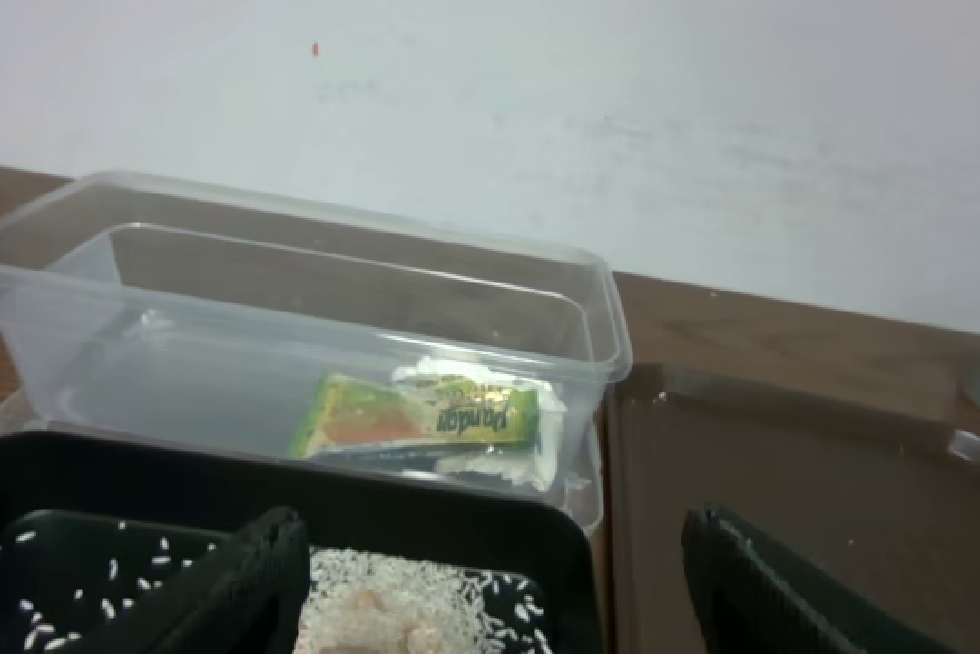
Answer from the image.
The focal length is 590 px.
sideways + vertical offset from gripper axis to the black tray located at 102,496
17.9 centimetres left, 11.6 centimetres down.
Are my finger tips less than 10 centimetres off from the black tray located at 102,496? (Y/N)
N.
